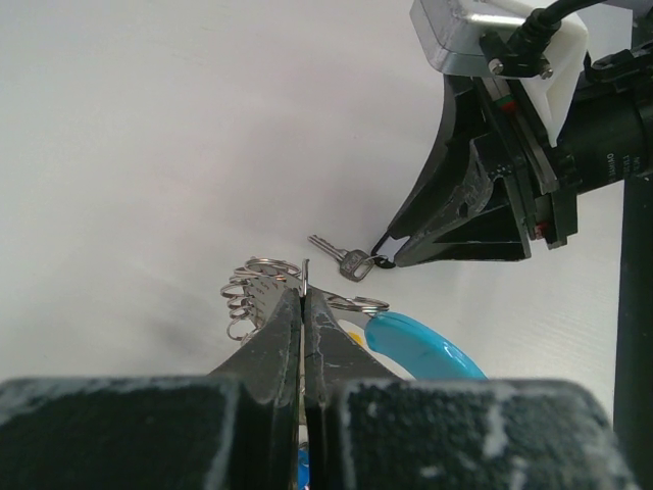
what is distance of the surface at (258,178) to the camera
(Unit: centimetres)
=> About 36.6 cm
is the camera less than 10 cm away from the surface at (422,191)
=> No
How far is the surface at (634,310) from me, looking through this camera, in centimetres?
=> About 32.7 cm
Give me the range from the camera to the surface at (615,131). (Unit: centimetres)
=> About 19.8 cm
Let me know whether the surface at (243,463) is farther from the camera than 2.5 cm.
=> Yes
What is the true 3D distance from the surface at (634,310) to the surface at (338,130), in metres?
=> About 0.273 m
